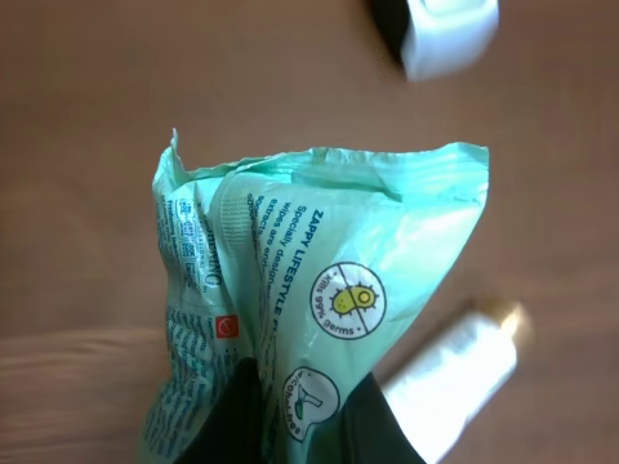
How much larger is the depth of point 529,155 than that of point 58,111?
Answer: 6.0 centimeters
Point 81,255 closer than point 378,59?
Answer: Yep
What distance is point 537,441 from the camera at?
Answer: 34.7 centimeters
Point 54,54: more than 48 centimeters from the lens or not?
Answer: Nope
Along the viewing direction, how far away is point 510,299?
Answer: 37.5 centimeters
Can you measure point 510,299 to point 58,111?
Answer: 43.0 centimeters
